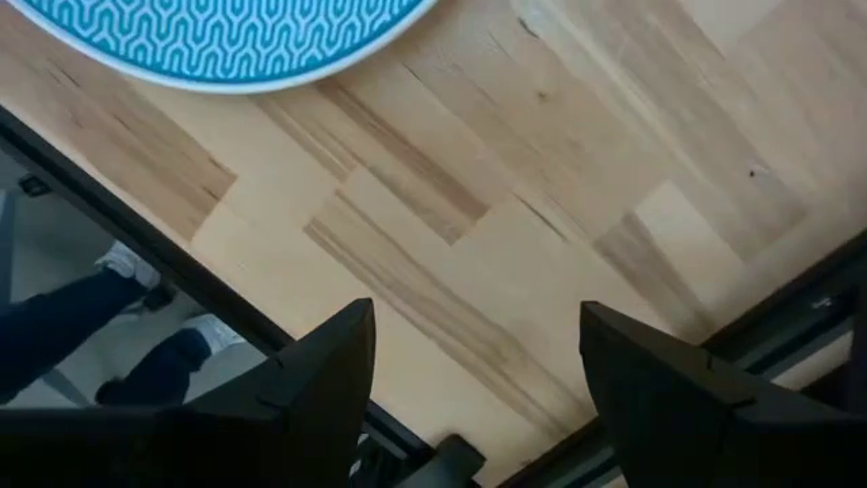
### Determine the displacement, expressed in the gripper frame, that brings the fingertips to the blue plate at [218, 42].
Go 92 mm to the left, 70 mm up and 79 mm forward.

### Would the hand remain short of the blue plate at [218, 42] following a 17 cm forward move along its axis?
No

